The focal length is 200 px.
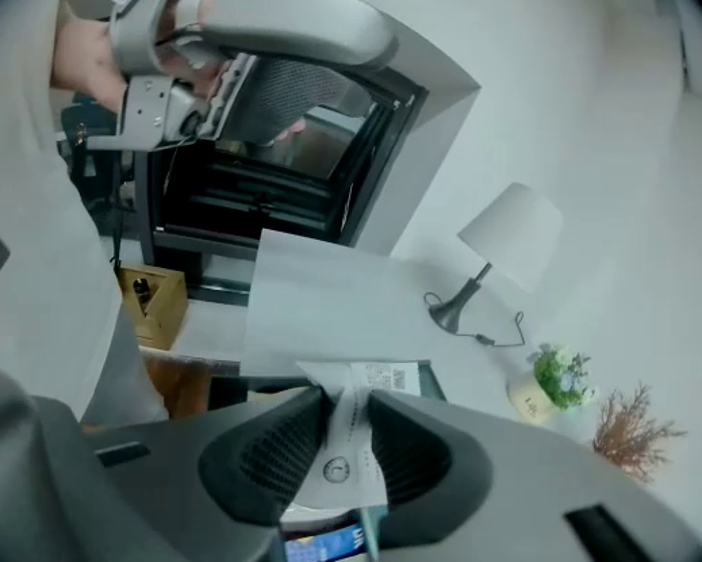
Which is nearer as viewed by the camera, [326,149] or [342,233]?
[342,233]

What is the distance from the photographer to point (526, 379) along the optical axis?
34.2cm

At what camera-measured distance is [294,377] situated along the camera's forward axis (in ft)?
0.638

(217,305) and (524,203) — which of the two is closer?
(524,203)

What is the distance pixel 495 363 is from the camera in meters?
0.447

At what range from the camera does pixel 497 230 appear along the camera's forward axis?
334 millimetres

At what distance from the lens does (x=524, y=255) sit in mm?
305

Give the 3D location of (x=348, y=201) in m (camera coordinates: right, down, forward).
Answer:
(-0.012, -0.398, 0.976)

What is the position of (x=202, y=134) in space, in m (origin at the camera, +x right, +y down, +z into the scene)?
(-0.117, -0.118, 0.120)

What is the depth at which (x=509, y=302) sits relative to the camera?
2.622 feet

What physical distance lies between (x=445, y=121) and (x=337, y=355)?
2.353 ft

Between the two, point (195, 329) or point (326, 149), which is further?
point (326, 149)

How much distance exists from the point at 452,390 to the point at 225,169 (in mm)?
1467

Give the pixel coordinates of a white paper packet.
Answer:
(346, 427)

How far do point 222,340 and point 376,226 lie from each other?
88.5 cm

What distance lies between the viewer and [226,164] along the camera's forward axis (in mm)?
1043

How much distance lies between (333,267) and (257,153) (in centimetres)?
117.0

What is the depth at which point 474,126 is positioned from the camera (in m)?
0.457
